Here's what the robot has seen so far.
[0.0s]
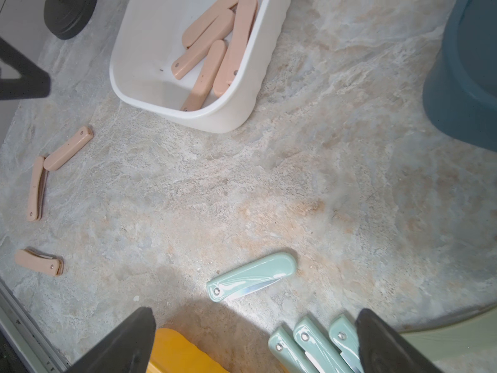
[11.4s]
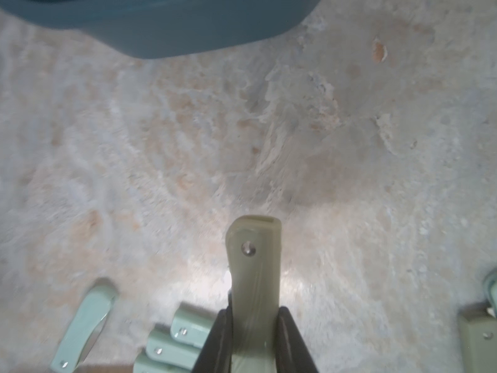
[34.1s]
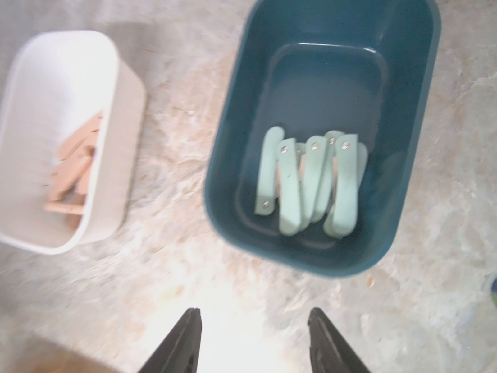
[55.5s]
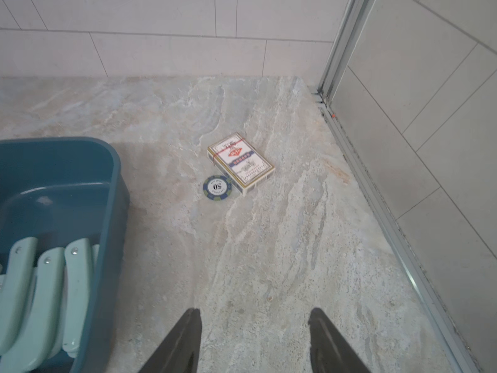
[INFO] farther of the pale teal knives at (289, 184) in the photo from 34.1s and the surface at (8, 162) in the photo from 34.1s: The surface at (8, 162) in the photo from 34.1s
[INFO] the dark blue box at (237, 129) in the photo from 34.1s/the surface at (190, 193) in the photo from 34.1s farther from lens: The surface at (190, 193) in the photo from 34.1s
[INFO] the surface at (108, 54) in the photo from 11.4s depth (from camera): 14.4 cm
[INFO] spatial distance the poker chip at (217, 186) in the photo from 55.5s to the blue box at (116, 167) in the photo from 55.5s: 12.2 cm
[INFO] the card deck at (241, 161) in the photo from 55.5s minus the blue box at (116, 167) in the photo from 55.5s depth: 8.0 cm
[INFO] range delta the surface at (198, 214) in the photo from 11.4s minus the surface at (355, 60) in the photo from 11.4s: 3.0 cm
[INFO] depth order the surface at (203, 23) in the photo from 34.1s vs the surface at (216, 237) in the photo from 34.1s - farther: The surface at (203, 23) in the photo from 34.1s
